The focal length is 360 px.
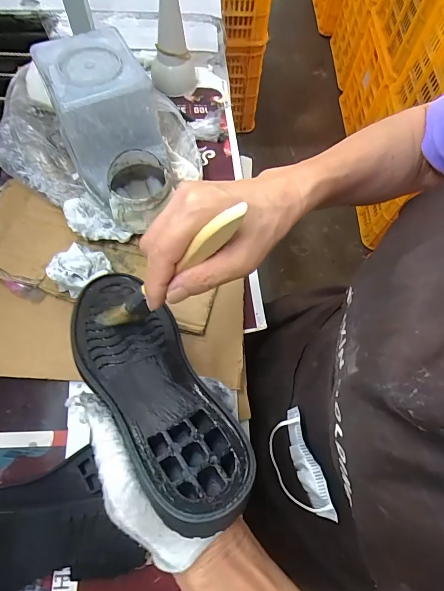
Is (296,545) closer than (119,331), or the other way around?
(119,331)

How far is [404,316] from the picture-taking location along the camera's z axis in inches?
7.08

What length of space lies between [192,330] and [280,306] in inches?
6.74

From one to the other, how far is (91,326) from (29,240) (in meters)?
0.211

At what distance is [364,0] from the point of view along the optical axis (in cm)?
137.8

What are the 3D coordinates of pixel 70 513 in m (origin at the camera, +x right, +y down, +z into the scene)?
(-0.124, 0.179, 0.291)

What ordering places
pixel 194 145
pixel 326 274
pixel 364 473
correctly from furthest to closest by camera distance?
pixel 326 274 > pixel 194 145 > pixel 364 473

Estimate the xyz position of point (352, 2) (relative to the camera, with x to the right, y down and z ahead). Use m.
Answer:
(0.566, -1.273, 1.545)

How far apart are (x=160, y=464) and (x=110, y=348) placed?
0.326 ft

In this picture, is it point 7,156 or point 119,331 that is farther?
point 7,156

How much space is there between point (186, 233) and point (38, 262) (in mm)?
267

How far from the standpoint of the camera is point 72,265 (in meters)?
0.375

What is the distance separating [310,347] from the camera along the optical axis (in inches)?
14.54

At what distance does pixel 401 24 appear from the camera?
3.795 feet

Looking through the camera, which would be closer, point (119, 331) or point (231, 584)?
point (231, 584)

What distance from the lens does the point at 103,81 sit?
354mm

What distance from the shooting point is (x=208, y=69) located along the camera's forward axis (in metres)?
0.599

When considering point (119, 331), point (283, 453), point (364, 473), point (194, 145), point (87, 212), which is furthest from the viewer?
point (194, 145)

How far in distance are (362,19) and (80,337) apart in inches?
70.10

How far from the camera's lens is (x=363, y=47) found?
145.5 centimetres

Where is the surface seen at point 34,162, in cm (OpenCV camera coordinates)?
(-24.1, -17.1, 45.8)

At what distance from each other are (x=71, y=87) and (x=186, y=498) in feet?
1.236

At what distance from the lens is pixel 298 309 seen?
492mm
